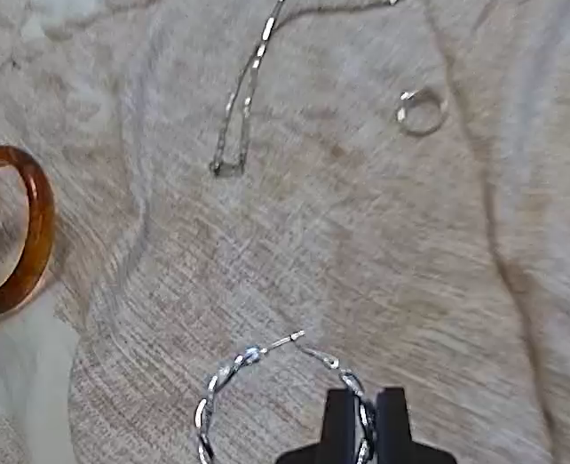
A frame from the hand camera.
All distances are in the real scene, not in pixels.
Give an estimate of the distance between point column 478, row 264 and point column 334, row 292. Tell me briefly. About 48 mm apart.
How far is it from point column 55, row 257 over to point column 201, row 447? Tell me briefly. Estimated: 117 mm.
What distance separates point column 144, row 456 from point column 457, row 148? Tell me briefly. They're about 148 mm apart.
